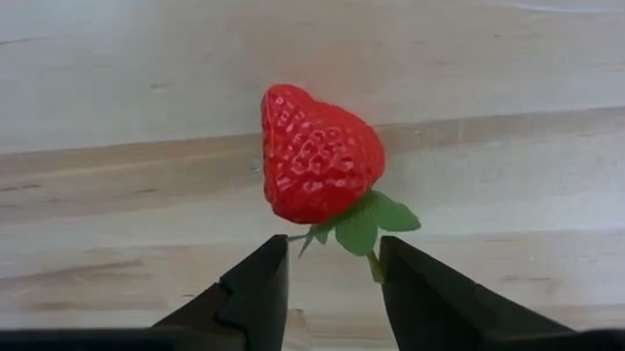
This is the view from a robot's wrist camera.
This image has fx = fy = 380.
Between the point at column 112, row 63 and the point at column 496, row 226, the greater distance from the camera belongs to the point at column 496, row 226.
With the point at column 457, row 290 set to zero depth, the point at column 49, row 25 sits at 2.9 centimeters.
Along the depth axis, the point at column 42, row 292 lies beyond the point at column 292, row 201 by 7.8 centimeters.
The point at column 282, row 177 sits 9.6 centimeters from the camera.
